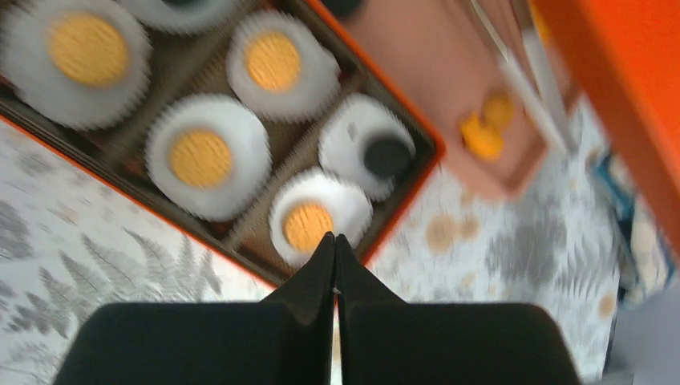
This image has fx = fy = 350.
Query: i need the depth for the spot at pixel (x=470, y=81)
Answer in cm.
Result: 37.2
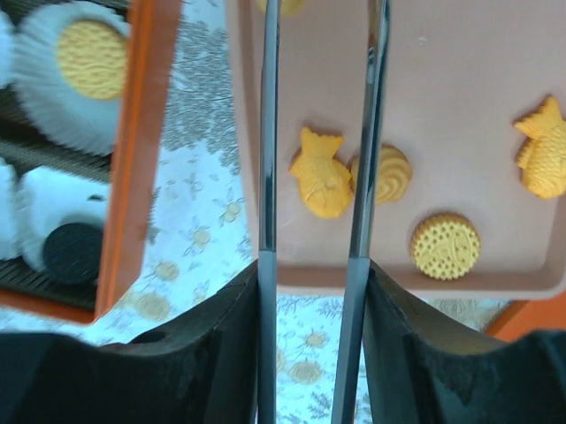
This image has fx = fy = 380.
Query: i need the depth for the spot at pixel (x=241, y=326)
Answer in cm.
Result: 9.0
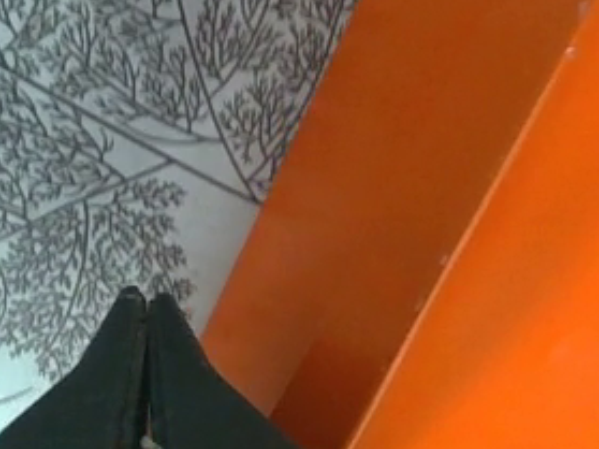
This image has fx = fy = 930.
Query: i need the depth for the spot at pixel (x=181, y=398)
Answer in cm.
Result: 9.8
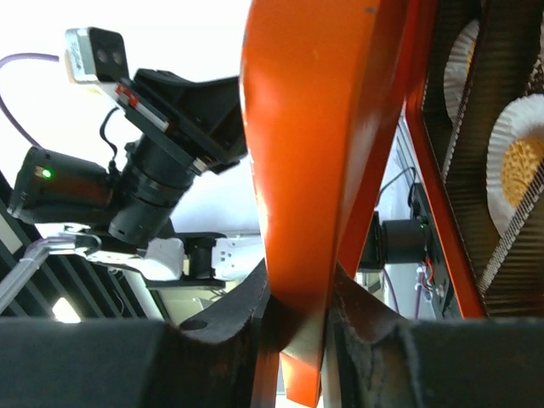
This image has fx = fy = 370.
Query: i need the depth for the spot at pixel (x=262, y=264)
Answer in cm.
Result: 12.1
